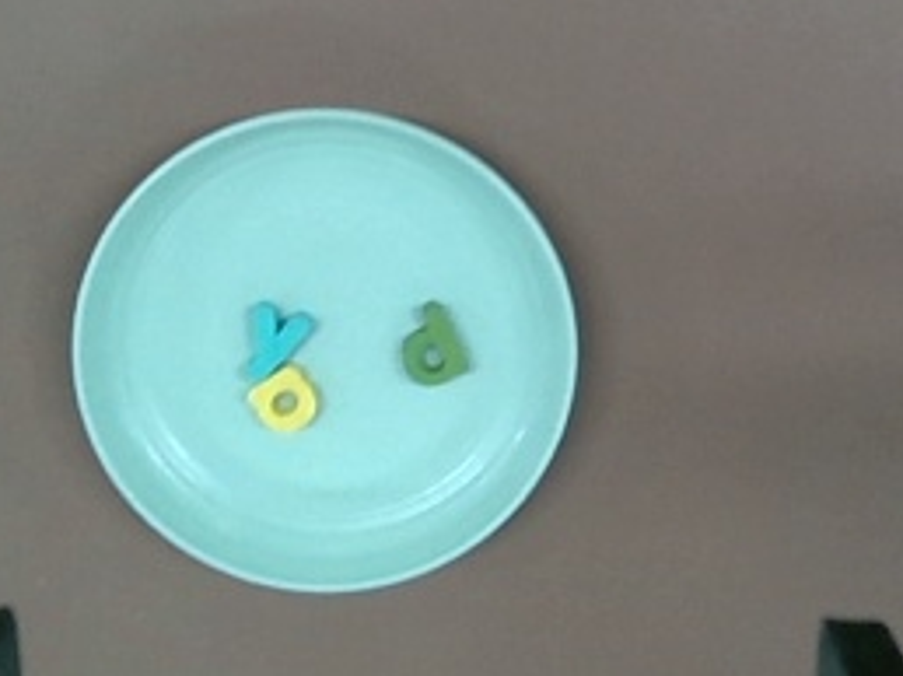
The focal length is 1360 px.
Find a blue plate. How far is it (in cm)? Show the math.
Position in the image: (344, 218)
Edges: (75, 350), (575, 350)
Size in pixels = 575 − 75 = 500 px
Physical size ≈ 19.7 cm
Depth = focal length × physical size / size in pixels = 1360 × 19.7 / 500 = 53.6 cm
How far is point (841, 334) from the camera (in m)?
0.568
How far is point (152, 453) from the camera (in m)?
0.551
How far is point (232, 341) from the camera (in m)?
0.552
